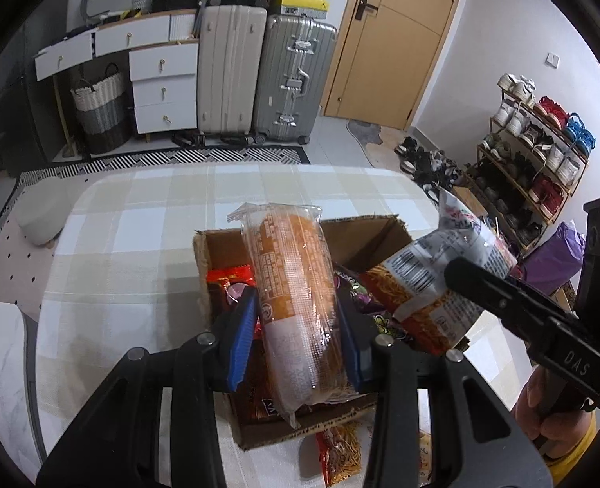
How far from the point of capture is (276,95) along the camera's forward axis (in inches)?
40.55

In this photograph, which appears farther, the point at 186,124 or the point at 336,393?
the point at 186,124

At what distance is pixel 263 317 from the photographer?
0.113m

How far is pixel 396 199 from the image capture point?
0.436 metres

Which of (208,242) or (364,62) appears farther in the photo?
(364,62)

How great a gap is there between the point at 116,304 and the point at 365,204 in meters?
0.399

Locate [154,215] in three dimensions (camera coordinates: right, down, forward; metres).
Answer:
(-0.204, -0.038, 0.298)

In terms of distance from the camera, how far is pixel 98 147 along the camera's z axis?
2.935ft

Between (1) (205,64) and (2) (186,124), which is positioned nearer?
(1) (205,64)

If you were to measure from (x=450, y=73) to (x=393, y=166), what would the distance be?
3.808ft

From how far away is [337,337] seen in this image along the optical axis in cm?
10.3

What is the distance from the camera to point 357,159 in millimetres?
1392

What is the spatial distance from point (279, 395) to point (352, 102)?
2.009 meters

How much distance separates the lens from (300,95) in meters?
1.054

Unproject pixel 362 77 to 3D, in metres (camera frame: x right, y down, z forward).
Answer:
(0.485, -1.258, 1.489)

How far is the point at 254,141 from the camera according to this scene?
1.219 meters

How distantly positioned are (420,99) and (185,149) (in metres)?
1.995

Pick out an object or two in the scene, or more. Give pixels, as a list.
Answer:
- shared cardboard box (353,237)
